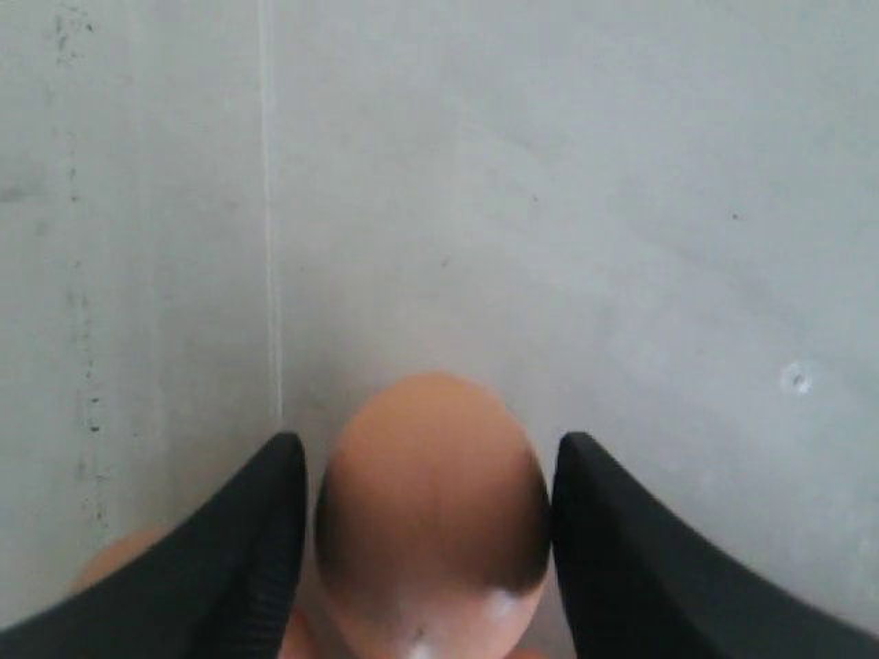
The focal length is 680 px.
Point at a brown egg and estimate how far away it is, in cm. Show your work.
Location: (431, 521)
Edges: (316, 516), (547, 516)
Size in the image = 547 - 316 = 231 px
Actual size ≈ 3.9 cm
Depth = focal length * actual size / size in the image = 680 * 3.9 / 231 = 11.5 cm
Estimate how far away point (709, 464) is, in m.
0.160
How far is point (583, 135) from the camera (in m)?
0.143
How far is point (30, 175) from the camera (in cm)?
13.6
